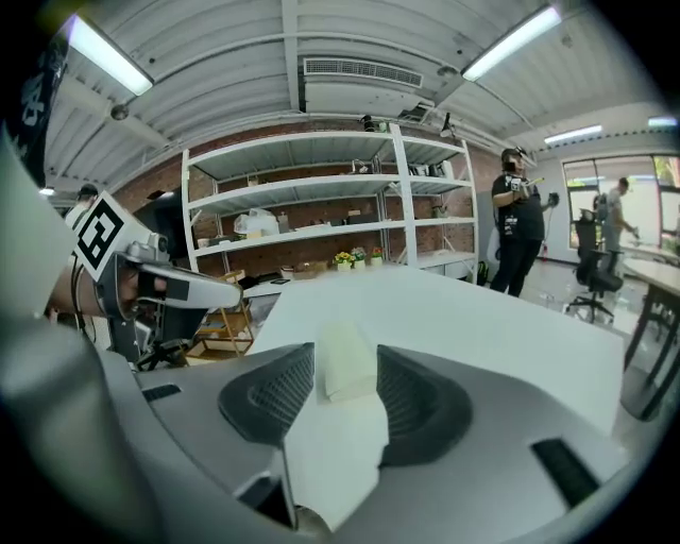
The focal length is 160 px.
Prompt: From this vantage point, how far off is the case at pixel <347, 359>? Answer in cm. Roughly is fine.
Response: 21 cm

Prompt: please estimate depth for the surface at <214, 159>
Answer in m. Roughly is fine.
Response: 1.05 m

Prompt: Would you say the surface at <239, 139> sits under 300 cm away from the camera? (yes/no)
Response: yes

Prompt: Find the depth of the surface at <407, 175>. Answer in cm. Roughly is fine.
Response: 129 cm

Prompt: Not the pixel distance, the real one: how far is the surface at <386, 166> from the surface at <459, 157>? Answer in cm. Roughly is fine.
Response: 152 cm

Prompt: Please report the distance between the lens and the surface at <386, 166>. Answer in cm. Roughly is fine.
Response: 183 cm

